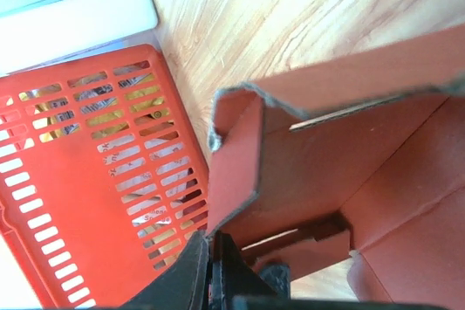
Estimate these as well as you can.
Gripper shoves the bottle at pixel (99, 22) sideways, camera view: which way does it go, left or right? left
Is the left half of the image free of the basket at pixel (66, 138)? no
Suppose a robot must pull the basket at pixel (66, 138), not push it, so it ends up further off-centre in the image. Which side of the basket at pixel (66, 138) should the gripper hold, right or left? left
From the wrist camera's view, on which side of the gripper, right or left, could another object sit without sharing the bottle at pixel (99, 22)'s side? right
